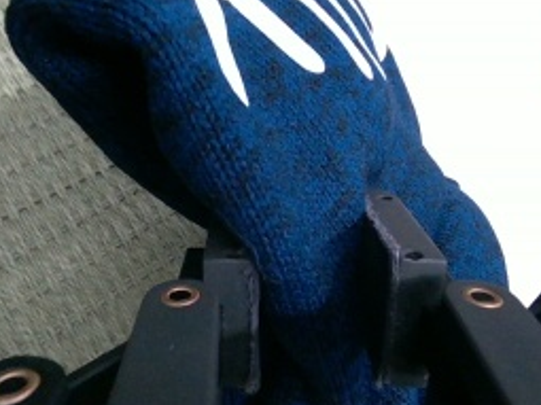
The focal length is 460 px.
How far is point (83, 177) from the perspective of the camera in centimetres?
30.9

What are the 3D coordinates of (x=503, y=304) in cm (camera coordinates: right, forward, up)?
(3.6, 7.1, -1.6)

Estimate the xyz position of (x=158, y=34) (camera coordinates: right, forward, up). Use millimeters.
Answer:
(-18, 72, 27)

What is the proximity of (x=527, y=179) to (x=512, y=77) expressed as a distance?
11.6 centimetres

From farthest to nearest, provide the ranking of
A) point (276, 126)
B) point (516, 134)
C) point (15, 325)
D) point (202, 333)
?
point (516, 134) → point (15, 325) → point (276, 126) → point (202, 333)

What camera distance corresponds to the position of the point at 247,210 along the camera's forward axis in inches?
3.12

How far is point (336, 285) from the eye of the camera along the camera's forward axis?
0.087 m

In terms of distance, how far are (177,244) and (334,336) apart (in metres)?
0.247

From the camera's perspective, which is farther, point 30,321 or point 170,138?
point 30,321

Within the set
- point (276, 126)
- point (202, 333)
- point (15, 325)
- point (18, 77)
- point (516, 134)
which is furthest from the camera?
point (516, 134)

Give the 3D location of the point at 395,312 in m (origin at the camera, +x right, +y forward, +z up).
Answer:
(0.020, 0.076, -0.018)

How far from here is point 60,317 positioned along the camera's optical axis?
0.933ft

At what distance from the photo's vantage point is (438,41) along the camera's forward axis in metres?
0.466

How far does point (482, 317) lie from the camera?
0.221ft

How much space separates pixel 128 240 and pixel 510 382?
28.4 cm

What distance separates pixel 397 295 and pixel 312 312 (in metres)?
0.016

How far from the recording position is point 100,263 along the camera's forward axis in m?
0.300

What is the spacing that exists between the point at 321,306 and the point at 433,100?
40.2 centimetres

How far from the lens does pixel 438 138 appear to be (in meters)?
0.429

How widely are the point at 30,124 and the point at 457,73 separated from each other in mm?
390

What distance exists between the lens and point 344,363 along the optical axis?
8.8 centimetres

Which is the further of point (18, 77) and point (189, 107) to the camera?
point (18, 77)

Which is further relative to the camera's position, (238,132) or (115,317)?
(115,317)
